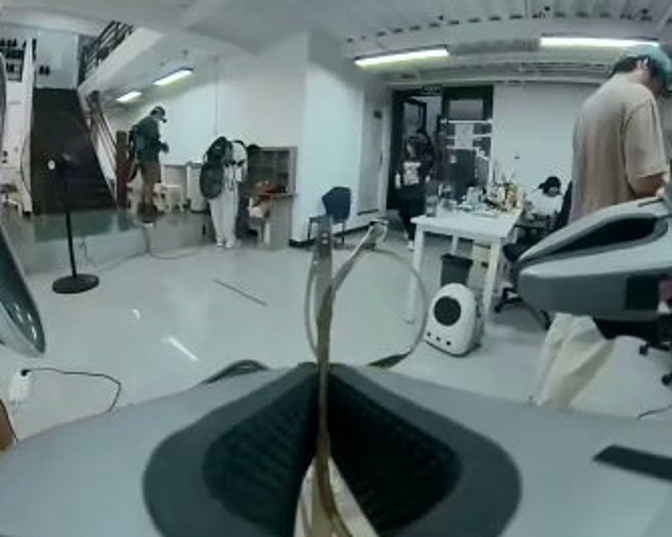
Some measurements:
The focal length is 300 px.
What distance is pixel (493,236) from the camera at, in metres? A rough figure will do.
1.67 m.

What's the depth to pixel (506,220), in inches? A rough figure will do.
86 in.

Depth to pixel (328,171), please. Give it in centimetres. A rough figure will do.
395 cm.

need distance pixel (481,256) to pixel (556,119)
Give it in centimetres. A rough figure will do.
248 cm.

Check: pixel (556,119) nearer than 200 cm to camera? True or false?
False.

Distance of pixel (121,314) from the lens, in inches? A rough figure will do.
74 in.

